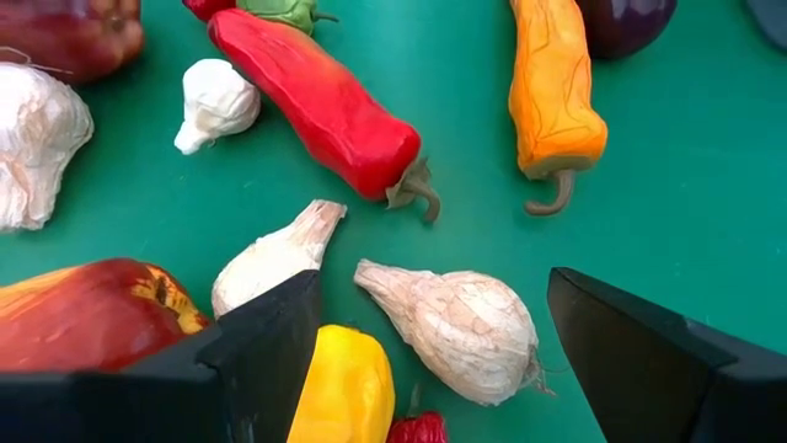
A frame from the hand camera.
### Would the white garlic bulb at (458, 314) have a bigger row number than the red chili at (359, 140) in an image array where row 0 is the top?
yes

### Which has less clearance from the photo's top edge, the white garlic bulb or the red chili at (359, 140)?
the red chili

